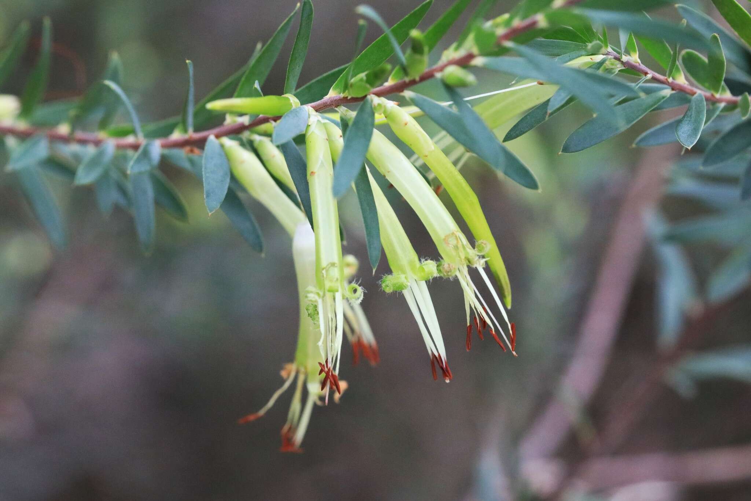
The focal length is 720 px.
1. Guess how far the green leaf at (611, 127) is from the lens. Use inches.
3.5 in
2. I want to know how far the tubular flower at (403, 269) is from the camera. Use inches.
3.3 in
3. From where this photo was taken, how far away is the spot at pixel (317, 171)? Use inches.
3.2 in
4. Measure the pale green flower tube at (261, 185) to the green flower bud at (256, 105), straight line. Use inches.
0.7 in
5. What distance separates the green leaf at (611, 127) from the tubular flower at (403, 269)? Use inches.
1.3 in
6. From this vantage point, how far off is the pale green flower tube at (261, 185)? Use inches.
3.8 in
